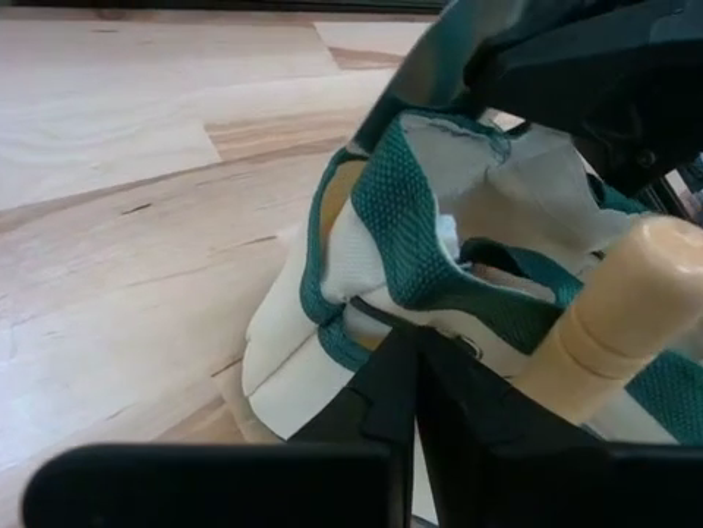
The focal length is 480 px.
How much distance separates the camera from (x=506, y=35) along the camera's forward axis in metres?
0.12

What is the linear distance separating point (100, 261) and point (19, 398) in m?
0.06

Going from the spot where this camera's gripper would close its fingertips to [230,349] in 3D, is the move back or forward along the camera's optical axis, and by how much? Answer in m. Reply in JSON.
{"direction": "forward", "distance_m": 0.110}

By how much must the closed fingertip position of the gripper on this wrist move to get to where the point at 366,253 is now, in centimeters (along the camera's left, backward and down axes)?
(1.1, -0.7, -2.3)

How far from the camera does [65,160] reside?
214 millimetres

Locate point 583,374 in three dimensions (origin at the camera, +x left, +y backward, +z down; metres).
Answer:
(-0.045, -0.089, 0.021)

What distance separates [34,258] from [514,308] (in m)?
0.18

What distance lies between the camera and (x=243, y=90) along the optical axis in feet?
0.94

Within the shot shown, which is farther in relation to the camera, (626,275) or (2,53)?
(2,53)

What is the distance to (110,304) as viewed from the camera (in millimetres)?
200

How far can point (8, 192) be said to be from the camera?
19.7cm

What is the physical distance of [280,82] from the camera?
1.004 ft

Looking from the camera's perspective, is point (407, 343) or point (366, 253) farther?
point (366, 253)

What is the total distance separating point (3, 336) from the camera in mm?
177

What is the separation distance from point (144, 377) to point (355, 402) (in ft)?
0.51

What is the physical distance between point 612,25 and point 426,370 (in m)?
0.10

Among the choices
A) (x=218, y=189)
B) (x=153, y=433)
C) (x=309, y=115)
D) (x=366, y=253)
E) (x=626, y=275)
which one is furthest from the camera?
(x=309, y=115)

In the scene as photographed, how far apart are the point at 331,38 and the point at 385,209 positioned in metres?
0.28

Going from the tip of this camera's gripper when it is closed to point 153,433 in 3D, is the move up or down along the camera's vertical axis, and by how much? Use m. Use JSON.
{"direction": "down", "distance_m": 0.047}

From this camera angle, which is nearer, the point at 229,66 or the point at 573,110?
the point at 573,110

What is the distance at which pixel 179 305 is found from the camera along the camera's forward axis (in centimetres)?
21.5

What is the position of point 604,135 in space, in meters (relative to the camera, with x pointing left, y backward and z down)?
(-0.079, -0.144, -0.040)

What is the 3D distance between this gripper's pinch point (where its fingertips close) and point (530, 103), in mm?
72

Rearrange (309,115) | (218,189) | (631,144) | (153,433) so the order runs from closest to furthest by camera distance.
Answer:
1. (631,144)
2. (153,433)
3. (218,189)
4. (309,115)

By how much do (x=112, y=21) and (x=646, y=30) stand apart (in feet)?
0.84

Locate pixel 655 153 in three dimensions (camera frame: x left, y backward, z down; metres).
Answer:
(-0.098, -0.147, -0.036)

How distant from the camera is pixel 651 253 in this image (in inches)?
2.95
